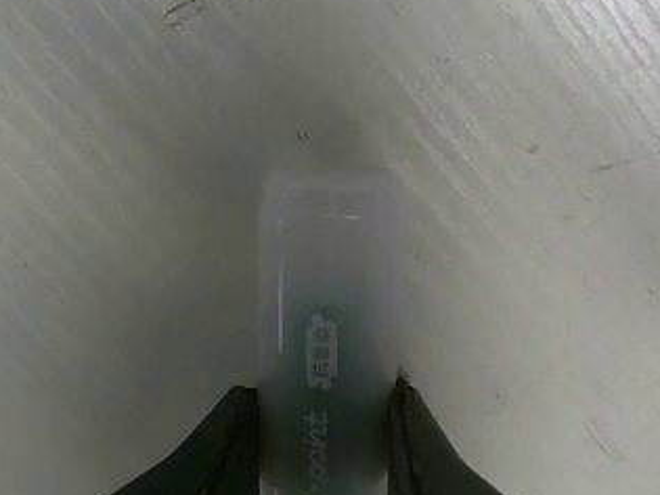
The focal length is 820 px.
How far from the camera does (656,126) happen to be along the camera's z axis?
127 mm

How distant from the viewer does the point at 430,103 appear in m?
0.129

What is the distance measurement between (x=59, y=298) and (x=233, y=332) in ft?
0.102

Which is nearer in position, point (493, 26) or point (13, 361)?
point (493, 26)

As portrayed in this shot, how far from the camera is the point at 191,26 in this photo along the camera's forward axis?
128 mm

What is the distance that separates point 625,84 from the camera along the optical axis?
0.410 feet

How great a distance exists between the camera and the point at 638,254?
13.3 centimetres

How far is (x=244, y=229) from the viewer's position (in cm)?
13.9

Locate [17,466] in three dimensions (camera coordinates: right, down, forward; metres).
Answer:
(-0.061, 0.043, 0.159)

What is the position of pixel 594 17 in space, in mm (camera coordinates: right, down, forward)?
(39, -34, 122)

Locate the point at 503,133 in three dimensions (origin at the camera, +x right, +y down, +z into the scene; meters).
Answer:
(0.027, -0.018, 0.129)

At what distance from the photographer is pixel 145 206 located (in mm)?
139

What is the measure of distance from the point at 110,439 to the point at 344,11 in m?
0.089

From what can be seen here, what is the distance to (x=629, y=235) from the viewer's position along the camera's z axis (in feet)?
0.435

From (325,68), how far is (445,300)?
0.043 m

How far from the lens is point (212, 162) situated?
13.5 cm

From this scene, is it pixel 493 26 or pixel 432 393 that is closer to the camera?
pixel 493 26

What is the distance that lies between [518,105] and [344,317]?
42 mm

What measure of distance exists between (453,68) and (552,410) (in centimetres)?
6.3

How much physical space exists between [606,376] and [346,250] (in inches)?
2.09
